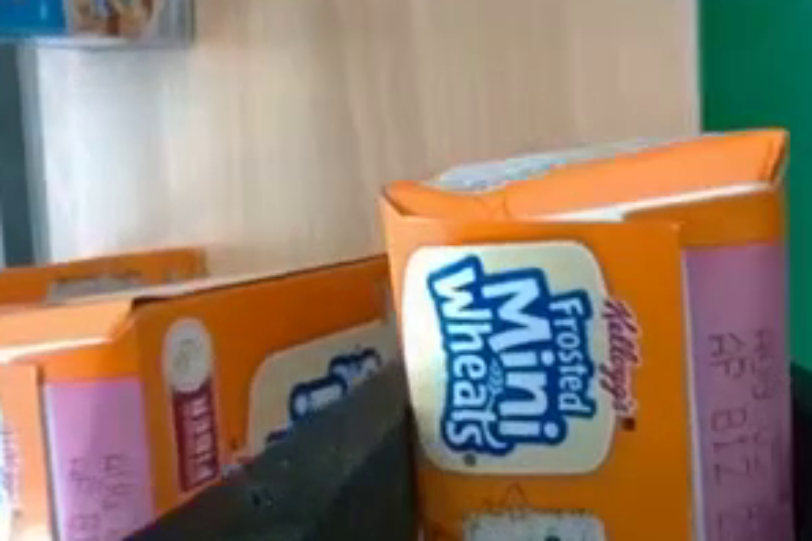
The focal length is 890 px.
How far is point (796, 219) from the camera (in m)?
0.34
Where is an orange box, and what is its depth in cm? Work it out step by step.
Location: (589, 263)
Opposite edges: (419, 437), (791, 427)
Size in the image = sqrt((791 - 419)**2 + (437 - 427)**2) = 372 px
True size ~ 3.6 cm
Distance = focal length * true size / size in the image = 890 * 3.6 / 372 = 8.6 cm
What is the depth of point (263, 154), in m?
0.24
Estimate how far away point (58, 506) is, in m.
0.11
